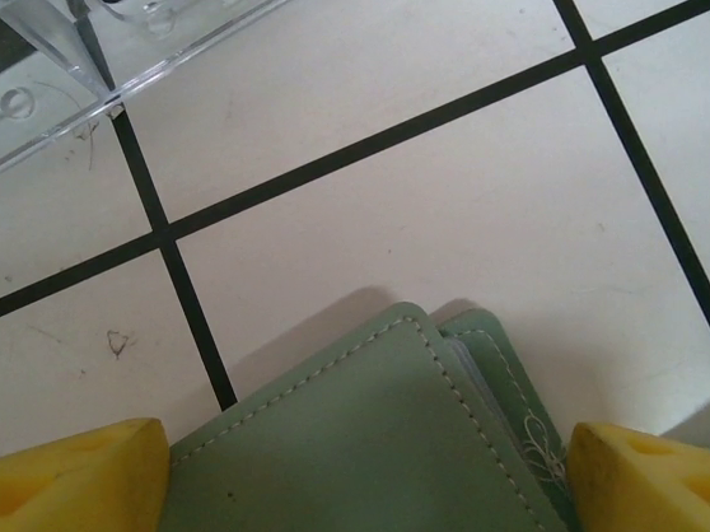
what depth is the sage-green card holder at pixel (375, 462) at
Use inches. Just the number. 4
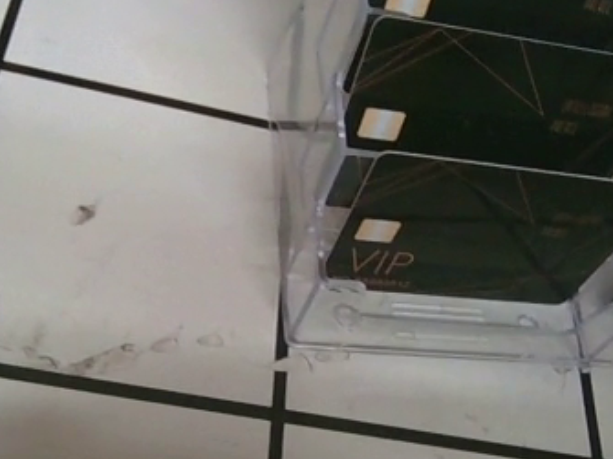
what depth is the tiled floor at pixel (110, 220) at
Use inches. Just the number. 8
